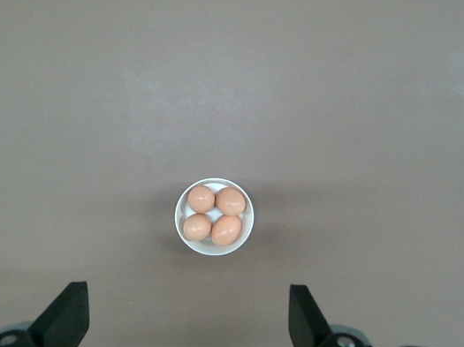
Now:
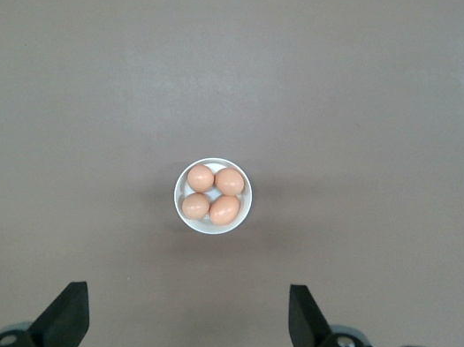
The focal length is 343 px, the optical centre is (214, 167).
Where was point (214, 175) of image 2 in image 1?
[215, 195]
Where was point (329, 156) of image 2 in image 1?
[330, 172]
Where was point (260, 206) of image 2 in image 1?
[262, 223]
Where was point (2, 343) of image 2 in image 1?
on the gripper
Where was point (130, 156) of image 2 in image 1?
[129, 178]
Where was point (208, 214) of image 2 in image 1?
[209, 235]
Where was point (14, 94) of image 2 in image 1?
[11, 118]
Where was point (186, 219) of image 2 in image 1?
[187, 241]
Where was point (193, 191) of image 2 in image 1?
[193, 212]
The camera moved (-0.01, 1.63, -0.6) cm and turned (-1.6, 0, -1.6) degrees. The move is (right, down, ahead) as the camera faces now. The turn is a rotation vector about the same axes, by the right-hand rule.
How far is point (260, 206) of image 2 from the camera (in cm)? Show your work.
In image 1: (262, 223)
Lens distortion: small
Corrected for the turn = (262, 223) rotated by (1.6, 0, 1.6) degrees = (260, 215)
Disparity in y = 215 − 206 = 9 px, too small to triangulate
Depth ≈ 57.8 cm
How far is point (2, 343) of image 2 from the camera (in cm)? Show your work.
In image 1: it moves with the camera, so can't triangulate
Depth ≈ 10.3 cm
